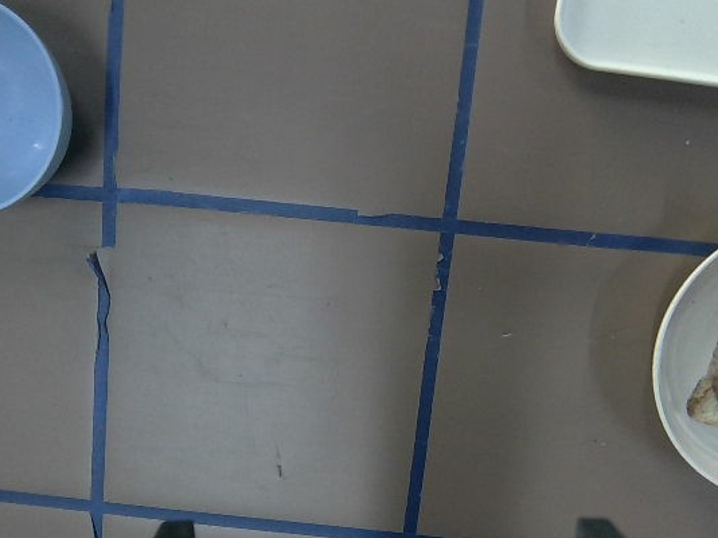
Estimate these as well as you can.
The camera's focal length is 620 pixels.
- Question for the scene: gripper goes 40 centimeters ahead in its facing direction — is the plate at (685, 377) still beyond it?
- no
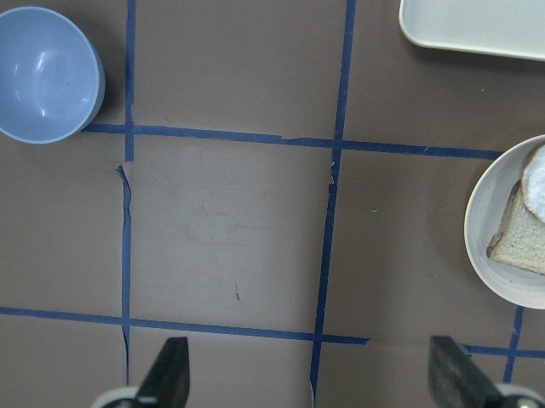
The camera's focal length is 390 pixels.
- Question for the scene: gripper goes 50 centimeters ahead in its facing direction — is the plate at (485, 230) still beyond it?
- no
